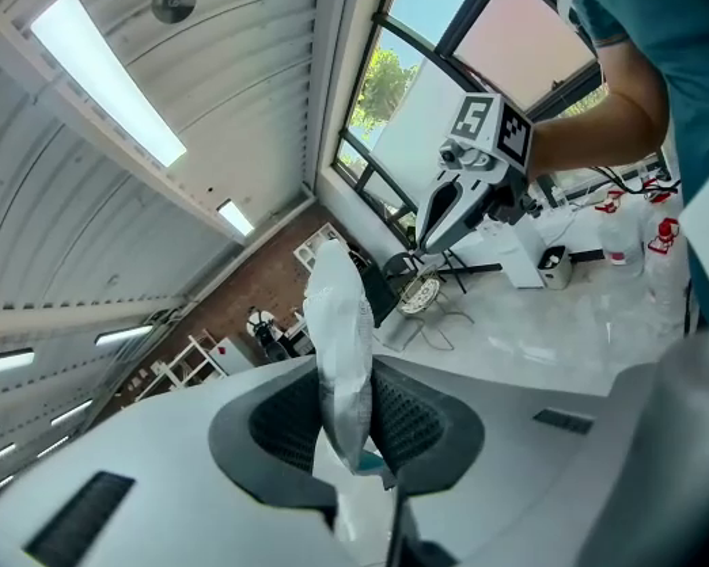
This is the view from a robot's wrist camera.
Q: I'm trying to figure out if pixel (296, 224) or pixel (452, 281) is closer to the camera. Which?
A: pixel (452, 281)
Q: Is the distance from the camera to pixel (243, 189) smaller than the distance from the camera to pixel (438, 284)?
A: nope
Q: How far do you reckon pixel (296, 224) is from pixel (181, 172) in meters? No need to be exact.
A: 2.9
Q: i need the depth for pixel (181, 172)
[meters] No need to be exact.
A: 1.4
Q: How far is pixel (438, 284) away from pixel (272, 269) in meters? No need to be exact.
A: 3.4
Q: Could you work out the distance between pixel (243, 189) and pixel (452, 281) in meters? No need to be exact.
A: 3.1
